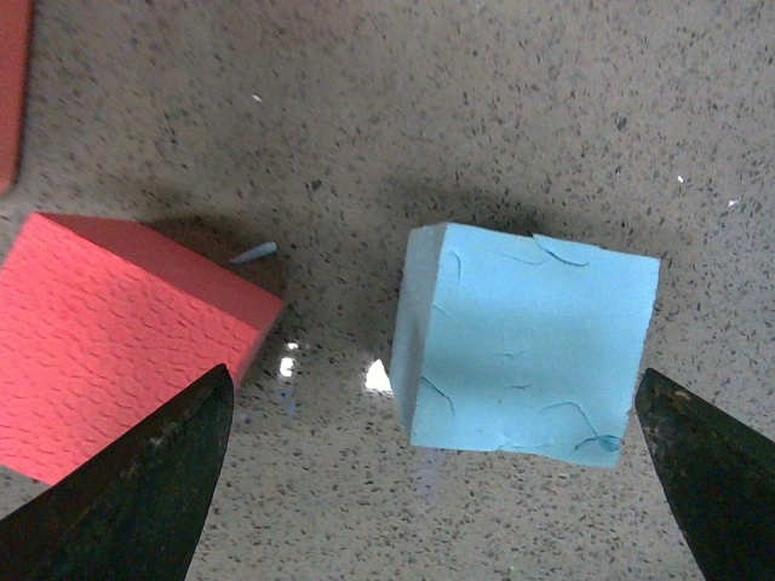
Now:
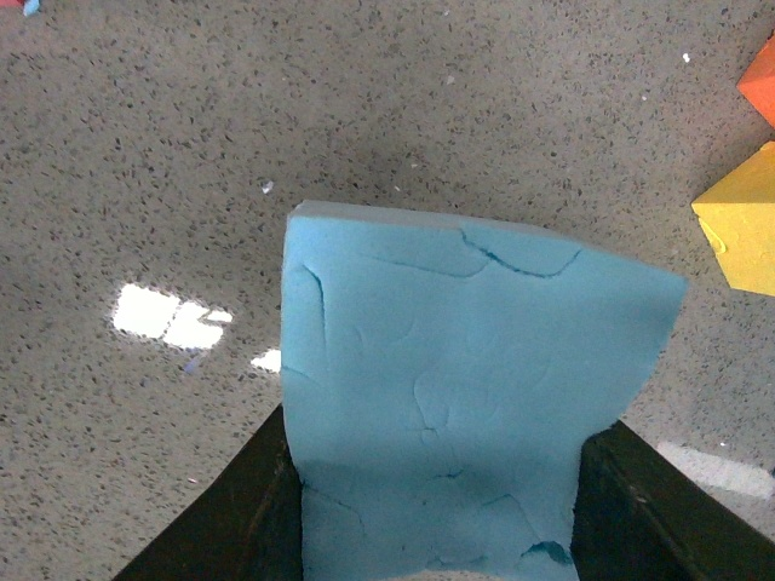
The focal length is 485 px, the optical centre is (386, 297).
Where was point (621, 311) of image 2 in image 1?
moved
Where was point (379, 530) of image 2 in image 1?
moved
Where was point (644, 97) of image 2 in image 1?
out of view
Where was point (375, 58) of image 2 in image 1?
out of view
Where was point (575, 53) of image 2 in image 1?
out of view
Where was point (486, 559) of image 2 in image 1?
moved
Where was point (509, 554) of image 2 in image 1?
moved
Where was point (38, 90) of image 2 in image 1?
[388, 49]
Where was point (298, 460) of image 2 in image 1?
on the gripper
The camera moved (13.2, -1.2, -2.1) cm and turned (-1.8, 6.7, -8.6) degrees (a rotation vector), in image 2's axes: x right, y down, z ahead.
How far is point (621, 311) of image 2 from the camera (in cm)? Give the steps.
In image 1: it moved, so can't triangulate
Depth by eye: about 7.3 cm
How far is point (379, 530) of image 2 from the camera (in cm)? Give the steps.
In image 1: it moved, so can't triangulate
Depth by eye: about 7.8 cm
